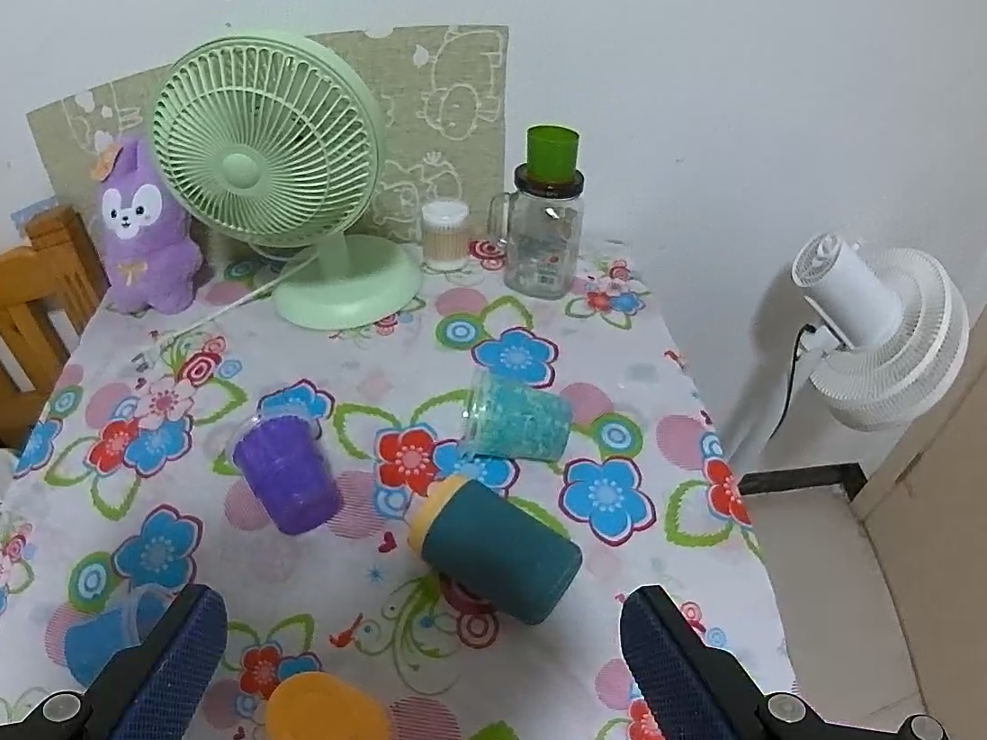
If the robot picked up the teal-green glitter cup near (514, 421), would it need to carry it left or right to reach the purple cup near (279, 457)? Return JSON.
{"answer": "left"}

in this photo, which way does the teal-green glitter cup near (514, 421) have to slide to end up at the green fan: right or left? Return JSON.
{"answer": "left"}

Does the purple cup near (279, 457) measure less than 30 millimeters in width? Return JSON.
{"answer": false}

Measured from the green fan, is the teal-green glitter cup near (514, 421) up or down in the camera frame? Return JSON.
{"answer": "down"}

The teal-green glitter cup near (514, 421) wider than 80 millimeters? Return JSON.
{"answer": false}

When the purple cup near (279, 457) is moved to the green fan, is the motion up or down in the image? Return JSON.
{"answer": "up"}

